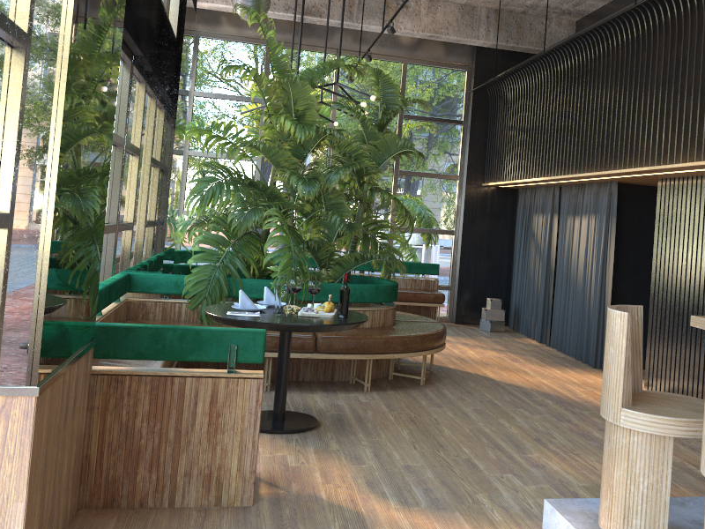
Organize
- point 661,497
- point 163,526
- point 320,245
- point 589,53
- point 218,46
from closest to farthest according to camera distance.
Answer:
point 661,497
point 163,526
point 320,245
point 589,53
point 218,46

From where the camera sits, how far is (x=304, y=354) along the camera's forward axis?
639 cm

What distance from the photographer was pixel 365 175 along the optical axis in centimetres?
747

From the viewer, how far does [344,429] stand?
5.43 metres

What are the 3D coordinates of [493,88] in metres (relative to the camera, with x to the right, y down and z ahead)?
(2.01, -2.52, 10.93)

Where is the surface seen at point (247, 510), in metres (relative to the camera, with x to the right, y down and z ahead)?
(-0.49, 1.16, 3.93)

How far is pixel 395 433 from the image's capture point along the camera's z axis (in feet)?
17.7

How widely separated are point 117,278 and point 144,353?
7.79 ft

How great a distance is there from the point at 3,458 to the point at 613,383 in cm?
233

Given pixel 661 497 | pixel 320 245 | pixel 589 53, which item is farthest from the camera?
pixel 589 53

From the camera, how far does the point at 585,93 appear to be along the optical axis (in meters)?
7.87

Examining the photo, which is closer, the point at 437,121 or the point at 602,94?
the point at 602,94

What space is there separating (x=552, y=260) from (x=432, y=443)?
503cm

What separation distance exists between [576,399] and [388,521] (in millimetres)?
3365

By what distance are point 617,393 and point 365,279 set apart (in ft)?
15.7

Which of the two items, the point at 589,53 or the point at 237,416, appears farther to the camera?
the point at 589,53

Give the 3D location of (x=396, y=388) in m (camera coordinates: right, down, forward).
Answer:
(0.38, 1.05, 6.81)

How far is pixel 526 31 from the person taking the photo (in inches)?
413

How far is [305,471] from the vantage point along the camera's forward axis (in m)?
4.54

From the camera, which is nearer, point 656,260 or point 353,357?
point 353,357

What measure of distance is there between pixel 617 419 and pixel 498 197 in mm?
8205

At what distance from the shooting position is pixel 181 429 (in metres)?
3.92

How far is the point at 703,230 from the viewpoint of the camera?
6.48 m
